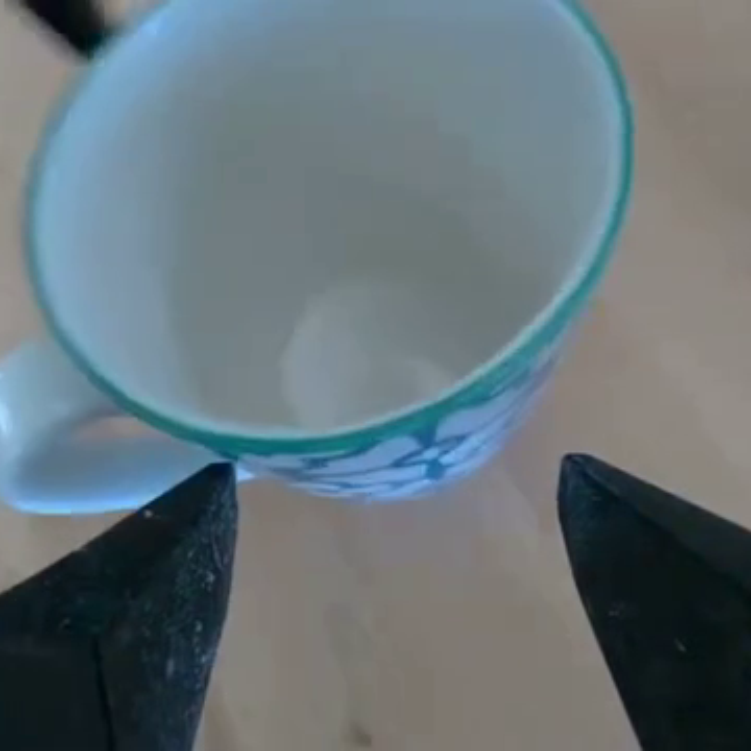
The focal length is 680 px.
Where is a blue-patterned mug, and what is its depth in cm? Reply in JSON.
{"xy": [330, 178], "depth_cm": 13.8}
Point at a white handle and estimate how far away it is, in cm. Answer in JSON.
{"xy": [67, 468], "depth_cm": 10.9}
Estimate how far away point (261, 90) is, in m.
0.121
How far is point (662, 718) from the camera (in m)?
0.080
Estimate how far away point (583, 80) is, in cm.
8.9
